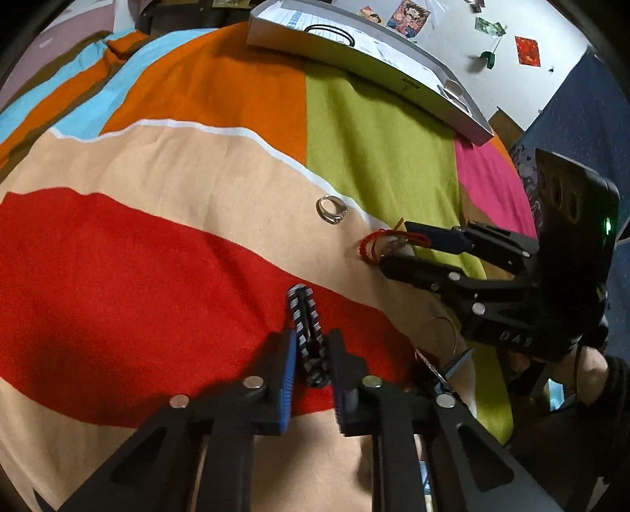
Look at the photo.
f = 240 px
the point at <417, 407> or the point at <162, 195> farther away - the point at <162, 195>
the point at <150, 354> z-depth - 82 mm
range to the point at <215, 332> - 100 mm
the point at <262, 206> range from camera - 138 mm
